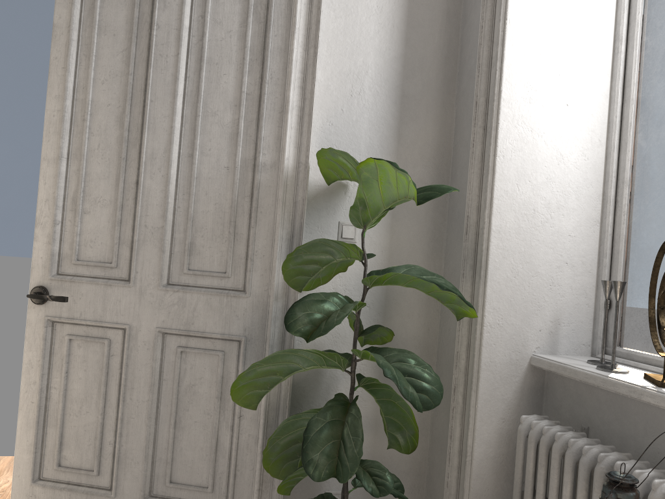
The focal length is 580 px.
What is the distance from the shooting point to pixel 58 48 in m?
2.42

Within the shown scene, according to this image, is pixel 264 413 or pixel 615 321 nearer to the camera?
pixel 615 321

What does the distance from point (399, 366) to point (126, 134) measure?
147 centimetres

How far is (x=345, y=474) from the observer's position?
66.1 inches

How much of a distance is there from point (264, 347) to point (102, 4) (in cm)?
159

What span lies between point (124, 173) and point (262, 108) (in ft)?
2.10

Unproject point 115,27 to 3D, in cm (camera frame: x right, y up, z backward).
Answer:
(-91, 95, -241)

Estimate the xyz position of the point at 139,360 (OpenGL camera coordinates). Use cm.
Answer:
(-78, -43, -233)

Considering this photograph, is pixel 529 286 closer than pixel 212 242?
Yes

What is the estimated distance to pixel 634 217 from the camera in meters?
2.08

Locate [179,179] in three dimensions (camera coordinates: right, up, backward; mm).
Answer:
(-622, 304, -2343)

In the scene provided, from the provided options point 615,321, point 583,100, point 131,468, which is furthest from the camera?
point 131,468

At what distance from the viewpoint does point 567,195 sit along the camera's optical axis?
2145mm

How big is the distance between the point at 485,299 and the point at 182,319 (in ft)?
3.87

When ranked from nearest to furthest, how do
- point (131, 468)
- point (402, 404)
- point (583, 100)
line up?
point (402, 404) → point (583, 100) → point (131, 468)

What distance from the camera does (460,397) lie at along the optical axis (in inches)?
84.0

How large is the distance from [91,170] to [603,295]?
2.09 meters

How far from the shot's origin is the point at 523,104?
210cm

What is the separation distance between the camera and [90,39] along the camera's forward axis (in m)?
2.42

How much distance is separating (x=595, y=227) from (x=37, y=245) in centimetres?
224

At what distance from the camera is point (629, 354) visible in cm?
203

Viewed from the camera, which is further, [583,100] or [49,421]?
[49,421]

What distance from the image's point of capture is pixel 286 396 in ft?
7.29
